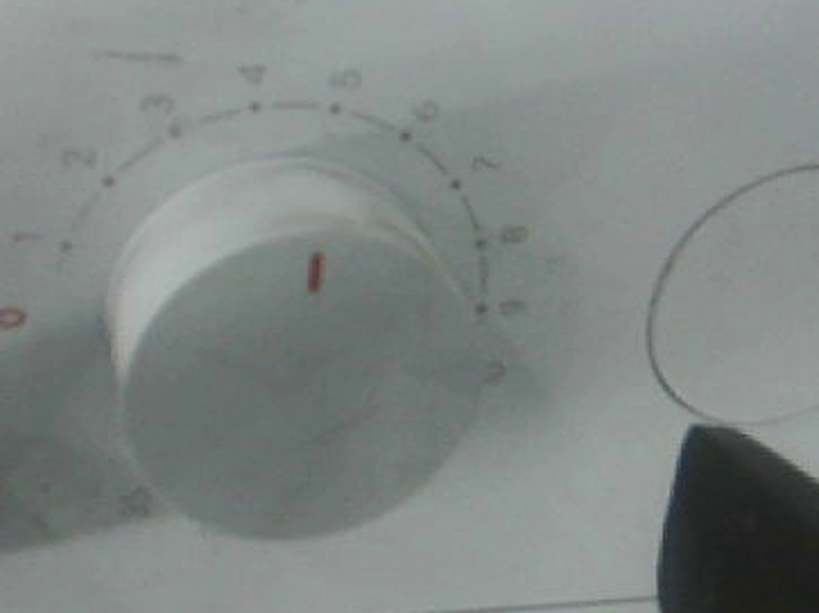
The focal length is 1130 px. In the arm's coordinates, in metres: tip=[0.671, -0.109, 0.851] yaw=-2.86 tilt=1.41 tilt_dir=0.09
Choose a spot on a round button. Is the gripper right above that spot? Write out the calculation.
Round button: pixel (788, 295)
Going straight down, the gripper lands at: (292, 510)
Error right in the picture ≈ -0.009 m (as if seen from straight overhead; perspective puts the point's pixel right of the landing spot)
Error up in the picture ≈ 0.019 m
Picture right, in the arm's axes = (cos(yaw), sin(yaw)) = (cos(-2.86), sin(-2.86)) = (-0.961, -0.278)
Picture up, in the arm's axes = (-sin(yaw), cos(yaw)) = (0.278, -0.961)
Move = error right * picture right + error up * picture up = -0.009 * (-0.961, -0.278) + 0.019 * (0.278, -0.961) = (0.014, -0.016) m
New position = tip + move = (0.671, -0.109) + (0.014, -0.016) = (0.685, -0.125) m
Distance to move = sqrt(0.014^2 + (-0.016)^2) = 0.021 m
Lined up (within 0.02 m)? 0.021 >= 0.02, so no
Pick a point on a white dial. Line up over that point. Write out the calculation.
White dial: pixel (286, 374)
Going straight down, the gripper lands at: (292, 510)
Error right in the picture ≈ 0.008 m
Error up in the picture ≈ 0.018 m
Picture right, in the arm's axes = (cos(yaw), sin(yaw)) = (cos(-2.86), sin(-2.86)) = (-0.961, -0.278)
Picture up, in the arm's axes = (-sin(yaw), cos(yaw)) = (0.278, -0.961)
Move = error right * picture right + error up * picture up = 0.008 * (-0.961, -0.278) + 0.018 * (0.278, -0.961) = (-0.003, -0.020) m
New position = tip + move = (0.671, -0.109) + (-0.003, -0.020) = (0.668, -0.129) m
Distance to move = sqrt((-0.003)^2 + (-0.020)^2) = 0.02022 m
Lined up before the move (within 0.02 m)? 0.02022 >= 0.02, so no
